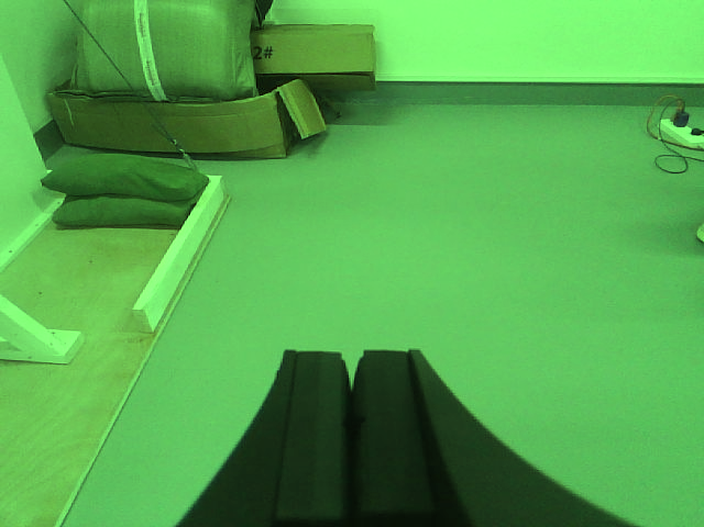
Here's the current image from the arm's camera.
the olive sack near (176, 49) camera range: 1.9 meters
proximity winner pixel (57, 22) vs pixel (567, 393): pixel (567, 393)
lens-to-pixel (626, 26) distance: 2.3 meters
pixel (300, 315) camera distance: 1.4 meters
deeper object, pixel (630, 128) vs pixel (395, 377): pixel (630, 128)
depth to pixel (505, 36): 2.4 meters
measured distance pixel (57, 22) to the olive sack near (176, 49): 0.7 meters
